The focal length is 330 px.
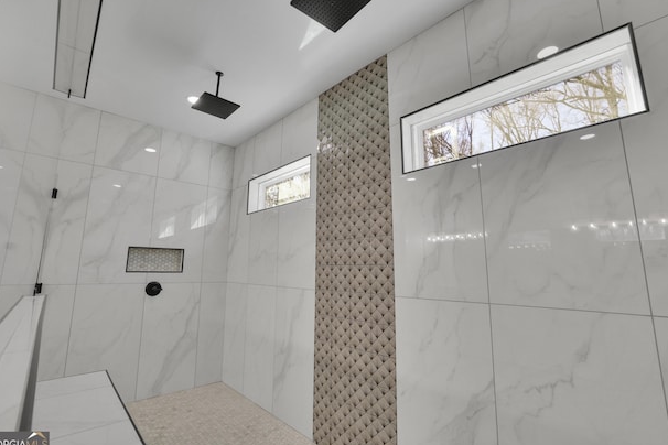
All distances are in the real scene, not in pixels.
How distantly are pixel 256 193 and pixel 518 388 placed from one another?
3014 mm

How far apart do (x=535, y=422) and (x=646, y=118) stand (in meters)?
1.36

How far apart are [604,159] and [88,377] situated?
2348mm

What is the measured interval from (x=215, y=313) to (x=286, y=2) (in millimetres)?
3170

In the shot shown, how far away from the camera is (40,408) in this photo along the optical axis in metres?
1.06

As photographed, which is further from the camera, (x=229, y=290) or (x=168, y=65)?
(x=229, y=290)

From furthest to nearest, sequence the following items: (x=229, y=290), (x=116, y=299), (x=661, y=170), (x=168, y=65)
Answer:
1. (x=229, y=290)
2. (x=116, y=299)
3. (x=168, y=65)
4. (x=661, y=170)

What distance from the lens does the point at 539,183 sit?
1.57 meters

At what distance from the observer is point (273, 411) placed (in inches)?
116

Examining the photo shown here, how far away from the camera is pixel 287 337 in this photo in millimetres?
2922

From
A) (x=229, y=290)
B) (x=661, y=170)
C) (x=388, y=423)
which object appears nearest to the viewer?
(x=661, y=170)

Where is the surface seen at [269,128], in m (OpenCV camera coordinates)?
(-0.70, -1.02, 3.57)

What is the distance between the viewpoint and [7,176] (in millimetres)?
2616

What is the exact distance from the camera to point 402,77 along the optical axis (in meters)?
2.23

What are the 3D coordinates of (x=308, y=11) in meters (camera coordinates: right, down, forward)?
(-0.13, -1.07, 1.66)

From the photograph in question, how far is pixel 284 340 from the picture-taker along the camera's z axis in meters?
2.94

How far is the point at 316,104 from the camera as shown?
2945 millimetres

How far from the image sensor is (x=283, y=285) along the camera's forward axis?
3.03m

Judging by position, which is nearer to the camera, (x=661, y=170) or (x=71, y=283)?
(x=661, y=170)

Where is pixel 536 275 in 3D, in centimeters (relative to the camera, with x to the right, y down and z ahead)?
(94, 25, 154)

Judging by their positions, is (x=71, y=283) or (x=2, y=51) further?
(x=71, y=283)

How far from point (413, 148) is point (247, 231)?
2191mm

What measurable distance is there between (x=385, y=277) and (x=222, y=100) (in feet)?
5.85
